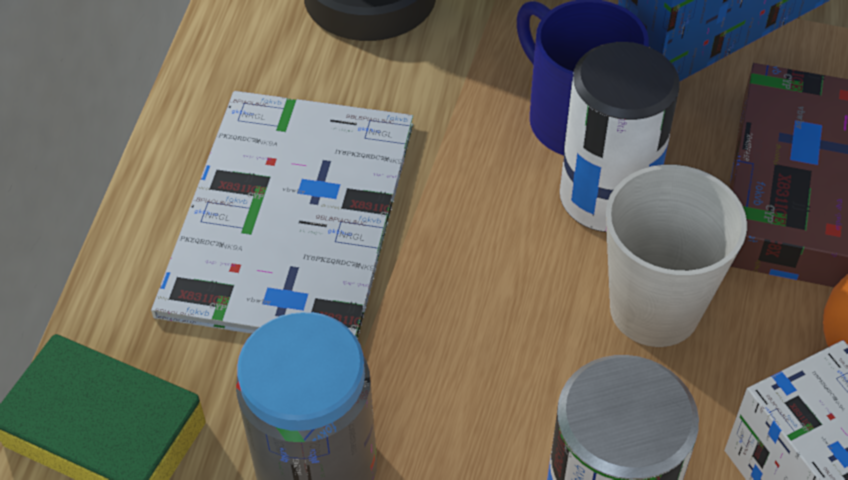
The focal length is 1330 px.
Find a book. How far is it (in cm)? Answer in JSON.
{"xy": [286, 215], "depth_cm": 90.5}
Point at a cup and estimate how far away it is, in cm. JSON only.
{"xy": [670, 237], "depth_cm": 85.4}
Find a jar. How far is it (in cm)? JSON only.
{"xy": [307, 400], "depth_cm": 68.9}
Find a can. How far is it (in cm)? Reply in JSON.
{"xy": [615, 124], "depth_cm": 81.5}
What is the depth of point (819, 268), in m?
0.864
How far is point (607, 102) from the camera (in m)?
0.812
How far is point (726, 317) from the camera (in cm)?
86.3
